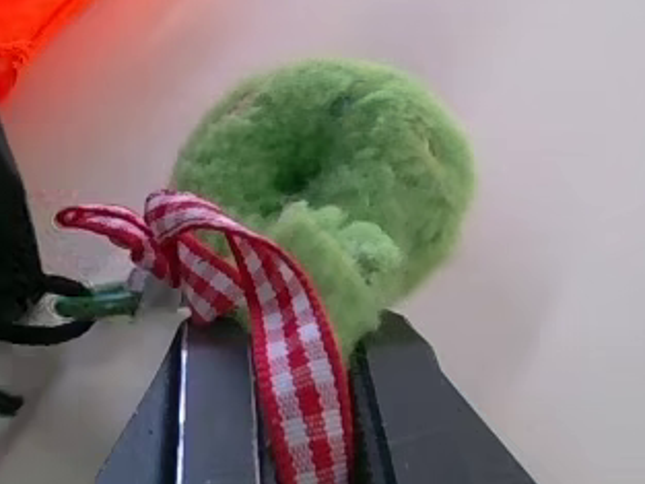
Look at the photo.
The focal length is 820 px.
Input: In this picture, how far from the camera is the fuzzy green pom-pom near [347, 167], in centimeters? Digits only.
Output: 9.9
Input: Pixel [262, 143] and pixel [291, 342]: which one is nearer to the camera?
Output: pixel [291, 342]
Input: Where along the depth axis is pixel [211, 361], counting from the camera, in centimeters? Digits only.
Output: 7.3
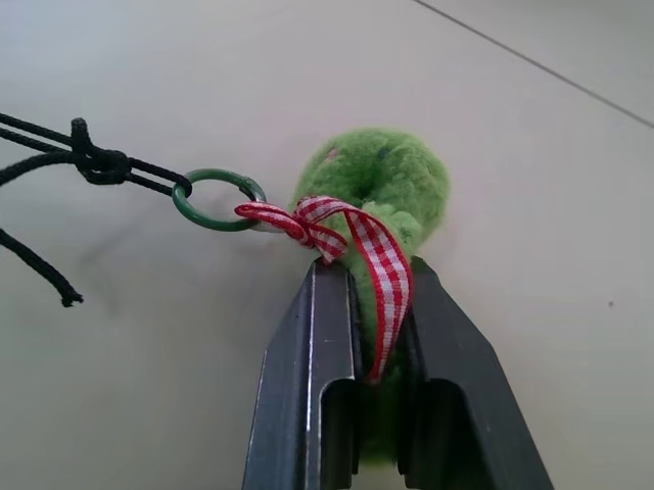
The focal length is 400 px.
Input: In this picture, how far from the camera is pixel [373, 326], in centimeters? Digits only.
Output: 6.8
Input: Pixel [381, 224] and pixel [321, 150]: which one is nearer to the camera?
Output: pixel [381, 224]
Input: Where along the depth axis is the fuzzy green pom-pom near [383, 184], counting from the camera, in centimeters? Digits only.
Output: 9.7
